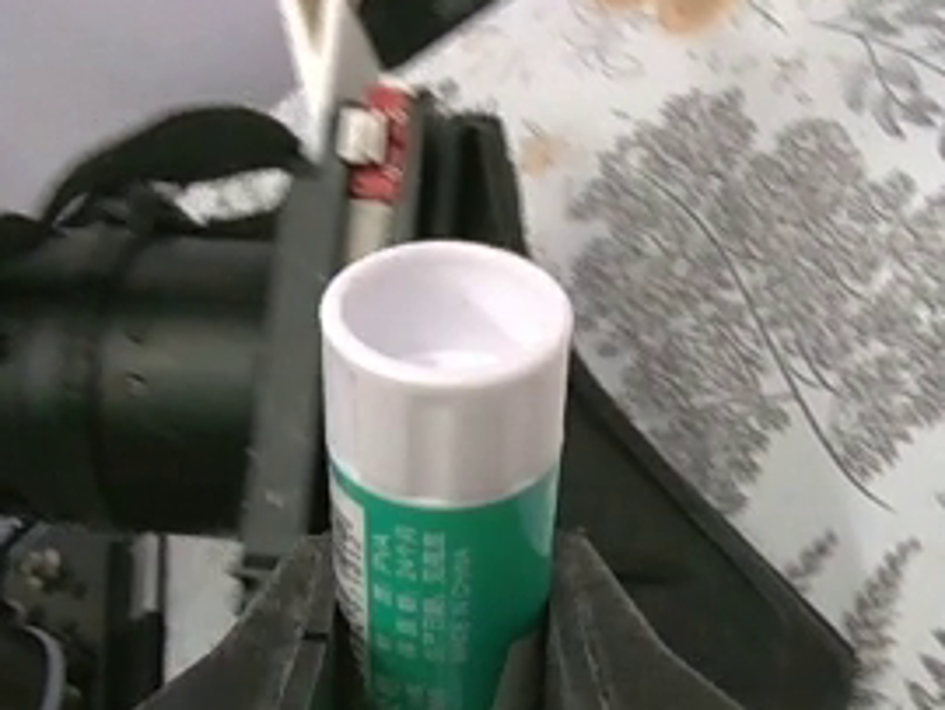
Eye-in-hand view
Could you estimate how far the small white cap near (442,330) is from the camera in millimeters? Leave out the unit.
105
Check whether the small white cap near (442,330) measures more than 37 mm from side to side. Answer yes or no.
No
